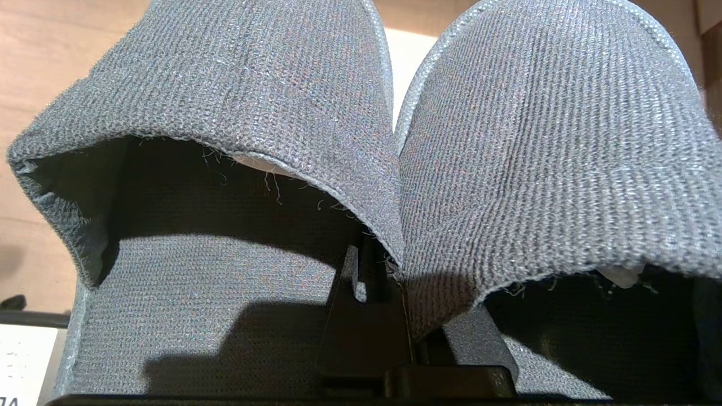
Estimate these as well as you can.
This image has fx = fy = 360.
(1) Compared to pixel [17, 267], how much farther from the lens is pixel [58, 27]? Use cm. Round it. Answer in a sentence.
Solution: From the camera, pixel [58, 27] is more distant than pixel [17, 267] by 11 cm.
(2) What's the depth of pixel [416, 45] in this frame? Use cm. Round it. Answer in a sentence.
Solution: The camera sees pixel [416, 45] at a depth of 75 cm.
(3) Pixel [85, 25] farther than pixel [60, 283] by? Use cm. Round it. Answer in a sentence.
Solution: The extra depth of pixel [85, 25] over pixel [60, 283] is 12 cm.
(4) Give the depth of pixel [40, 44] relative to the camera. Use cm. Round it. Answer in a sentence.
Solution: Looking through the camera, pixel [40, 44] is about 69 cm away.
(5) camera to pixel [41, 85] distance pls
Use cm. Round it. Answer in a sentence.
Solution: Pixel [41, 85] sits 67 cm from the camera.
